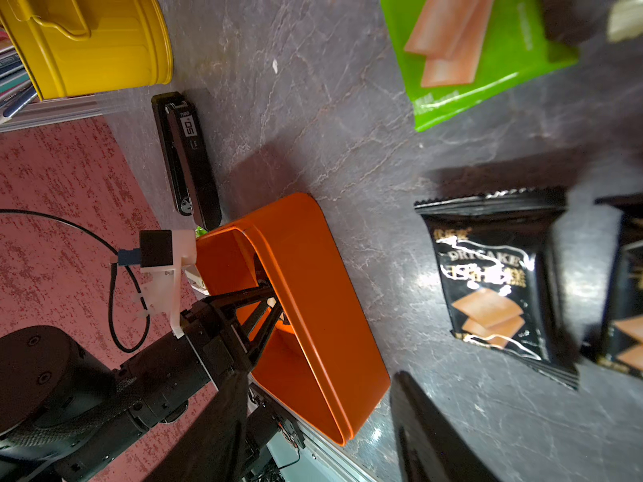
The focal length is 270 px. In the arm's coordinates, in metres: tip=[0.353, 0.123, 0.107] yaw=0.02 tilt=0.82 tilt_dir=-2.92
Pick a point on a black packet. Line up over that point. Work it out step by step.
Black packet: pixel (490, 231)
Going straight down, the gripper lands at: (443, 260)
Gap right in the image ≈ 0.018 m
Gap up in the image ≈ 0.034 m
Image right, in the arm's axes = (cos(yaw), sin(yaw)) = (cos(0.02), sin(0.02)) = (1.000, 0.020)
Image up, in the arm's axes = (-sin(yaw), cos(yaw)) = (-0.020, 1.000)
Move = gap right * image right + gap up * image up = 0.018 * (1.000, 0.020) + 0.034 * (-0.020, 1.000) = (0.017, 0.034) m
Target = tip + move = (0.353, 0.123) + (0.017, 0.034) = (0.370, 0.157) m
Distance to move = sqrt(0.017^2 + 0.034^2) = 0.038 m
Lined up before moving (within 0.02 m)? 0.038 >= 0.02, so no
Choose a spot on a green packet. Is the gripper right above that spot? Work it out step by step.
Green packet: pixel (519, 56)
Going straight down, the gripper lands at: (443, 260)
Gap right in the image ≈ 0.007 m
Gap up in the image ≈ 0.090 m
Image right, in the arm's axes = (cos(yaw), sin(yaw)) = (cos(0.02), sin(0.02)) = (1.000, 0.020)
Image up, in the arm's axes = (-sin(yaw), cos(yaw)) = (-0.020, 1.000)
Move = gap right * image right + gap up * image up = 0.007 * (1.000, 0.020) + 0.090 * (-0.020, 1.000) = (0.005, 0.090) m
Target = tip + move = (0.353, 0.123) + (0.005, 0.090) = (0.358, 0.213) m
Distance to move = sqrt(0.005^2 + 0.090^2) = 0.090 m
Lined up (within 0.02 m)? 0.090 >= 0.02, so no
